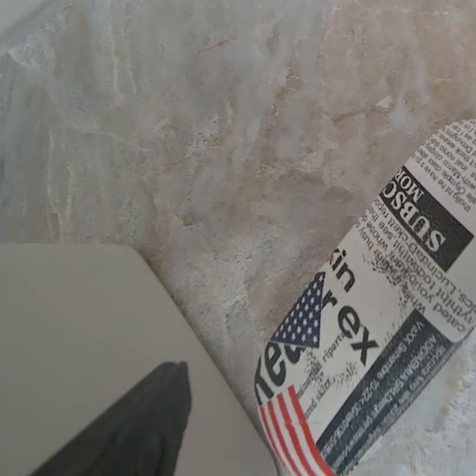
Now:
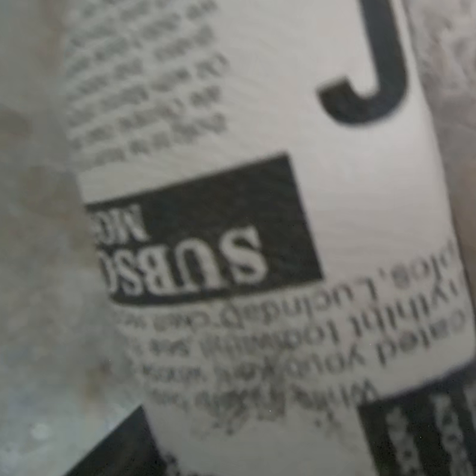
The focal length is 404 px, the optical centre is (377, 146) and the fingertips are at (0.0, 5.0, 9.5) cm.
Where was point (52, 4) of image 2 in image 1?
[373, 148]
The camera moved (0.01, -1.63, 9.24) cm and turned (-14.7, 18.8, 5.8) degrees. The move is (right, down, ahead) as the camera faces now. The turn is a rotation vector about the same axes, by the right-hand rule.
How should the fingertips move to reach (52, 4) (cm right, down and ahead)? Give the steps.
In image 1: (373, 148)
Lens distortion: small
Corrected for the turn = (373, 148) rotated by (14.7, -18.8, -5.8) degrees = (227, 46)
Shift in x = 227 - 52 = 175 px
Pixels from centre = 227 - 377 = -150 px
Depth = (focal length × move right - pixels from centre × move ahead) / shift = (404 × 0.01 - (-150) × 9.24) / 175 = (4.04 - (-1386)) / 175 = 1390.04 / 175 = 7.9 cm
Right of the camera ≈ -6.4 cm
Down from the camera ≈ -2.6 cm
Offset = (right, down, depth) - fingertips = (-6.4, -2.6, 7.9) - (0.0, 5.0, 9.5) = (-6.4, -7.6, -1.6) cm
Between the fingers? no
